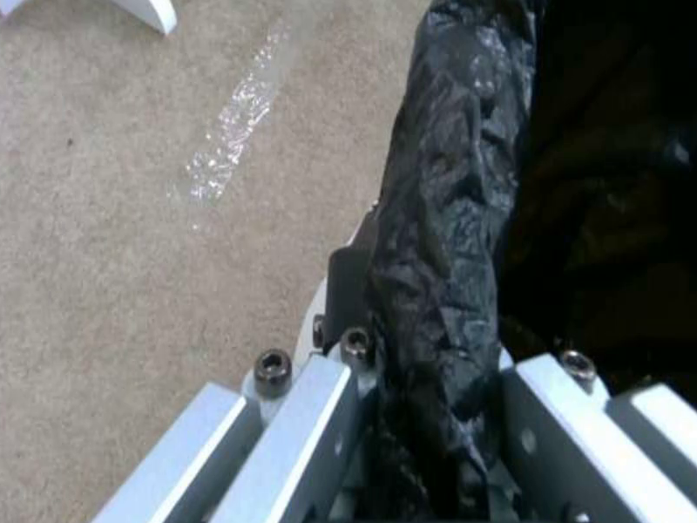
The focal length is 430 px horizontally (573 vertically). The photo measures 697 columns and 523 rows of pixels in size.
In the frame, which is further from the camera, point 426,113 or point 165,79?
point 165,79

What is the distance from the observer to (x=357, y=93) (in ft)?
1.879

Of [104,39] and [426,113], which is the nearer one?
[426,113]

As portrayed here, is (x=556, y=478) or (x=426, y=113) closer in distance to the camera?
(x=556, y=478)

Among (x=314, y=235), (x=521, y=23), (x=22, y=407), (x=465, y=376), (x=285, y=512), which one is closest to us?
(x=285, y=512)

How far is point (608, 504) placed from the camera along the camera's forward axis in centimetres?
6.3

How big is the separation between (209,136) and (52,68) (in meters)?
0.190

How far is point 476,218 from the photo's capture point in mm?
95

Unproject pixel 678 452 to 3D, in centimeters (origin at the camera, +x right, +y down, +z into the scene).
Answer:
(5.4, 2.3, 6.9)

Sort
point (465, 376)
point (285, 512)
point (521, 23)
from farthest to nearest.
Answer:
point (521, 23), point (465, 376), point (285, 512)

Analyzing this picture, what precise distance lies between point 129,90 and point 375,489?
0.525 m

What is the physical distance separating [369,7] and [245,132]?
0.265 meters

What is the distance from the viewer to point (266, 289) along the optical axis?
45.3 cm

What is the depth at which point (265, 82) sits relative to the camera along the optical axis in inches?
21.58

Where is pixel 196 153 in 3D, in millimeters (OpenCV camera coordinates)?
(-176, -94, 491)

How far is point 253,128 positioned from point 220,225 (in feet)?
0.356

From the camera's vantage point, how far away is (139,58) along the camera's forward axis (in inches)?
20.50

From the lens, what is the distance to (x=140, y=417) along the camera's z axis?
38.8 cm

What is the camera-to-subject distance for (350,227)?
19.71 inches

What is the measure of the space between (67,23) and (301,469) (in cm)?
61.1

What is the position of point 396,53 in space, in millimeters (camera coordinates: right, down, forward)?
(72, -229, 616)

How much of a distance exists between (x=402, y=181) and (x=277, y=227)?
0.390 metres

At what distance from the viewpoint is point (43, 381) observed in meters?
0.382
